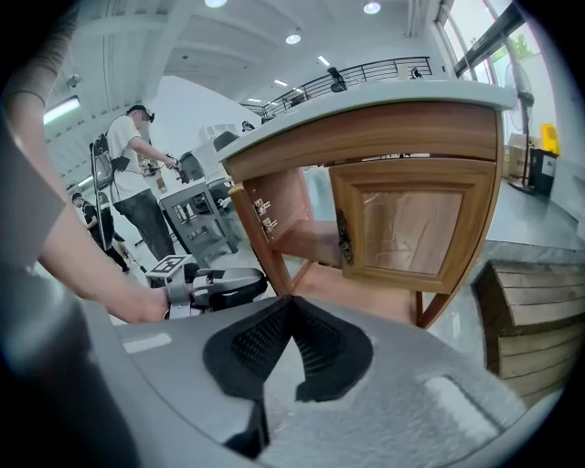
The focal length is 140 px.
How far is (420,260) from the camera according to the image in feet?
0.704

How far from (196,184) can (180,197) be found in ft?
0.539

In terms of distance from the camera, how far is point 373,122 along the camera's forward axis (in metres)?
0.145

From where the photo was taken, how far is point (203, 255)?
108.0cm

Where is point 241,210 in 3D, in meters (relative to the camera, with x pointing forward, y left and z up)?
(0.399, 0.152, 0.059)

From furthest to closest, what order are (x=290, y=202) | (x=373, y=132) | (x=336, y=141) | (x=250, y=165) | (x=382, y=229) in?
(x=290, y=202) > (x=250, y=165) > (x=382, y=229) > (x=336, y=141) > (x=373, y=132)

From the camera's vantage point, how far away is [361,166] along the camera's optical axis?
19.2cm

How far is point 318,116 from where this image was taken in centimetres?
17.0

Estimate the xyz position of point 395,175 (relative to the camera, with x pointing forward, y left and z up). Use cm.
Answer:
(17.1, -15.4, 8.2)

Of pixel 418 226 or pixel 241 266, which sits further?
pixel 241 266

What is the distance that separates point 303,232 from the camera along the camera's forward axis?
529mm

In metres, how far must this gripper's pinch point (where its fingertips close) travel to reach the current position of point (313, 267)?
0.654

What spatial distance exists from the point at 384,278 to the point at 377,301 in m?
0.299

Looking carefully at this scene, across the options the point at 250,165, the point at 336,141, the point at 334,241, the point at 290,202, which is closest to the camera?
the point at 336,141

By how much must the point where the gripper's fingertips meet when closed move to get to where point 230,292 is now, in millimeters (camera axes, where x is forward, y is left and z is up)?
(83, 86, -41)

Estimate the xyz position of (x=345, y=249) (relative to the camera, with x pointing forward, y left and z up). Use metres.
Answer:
(0.291, -0.118, -0.043)

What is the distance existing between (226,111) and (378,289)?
481.3cm

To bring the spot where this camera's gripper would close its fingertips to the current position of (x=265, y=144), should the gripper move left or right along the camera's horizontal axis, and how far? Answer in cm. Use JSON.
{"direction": "left", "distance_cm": 4.8}

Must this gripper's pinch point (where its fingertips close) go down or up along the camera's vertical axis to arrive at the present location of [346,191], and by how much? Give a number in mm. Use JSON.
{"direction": "up", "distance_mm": 121}

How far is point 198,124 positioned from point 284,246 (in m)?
3.919

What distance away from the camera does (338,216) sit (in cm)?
25.9

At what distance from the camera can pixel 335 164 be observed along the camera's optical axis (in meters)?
0.213

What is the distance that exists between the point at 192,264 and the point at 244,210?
0.773 ft

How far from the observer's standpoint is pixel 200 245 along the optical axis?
1.204 metres

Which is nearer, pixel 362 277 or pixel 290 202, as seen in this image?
pixel 362 277

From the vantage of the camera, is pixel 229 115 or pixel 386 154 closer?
pixel 386 154

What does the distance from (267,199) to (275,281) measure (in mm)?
333
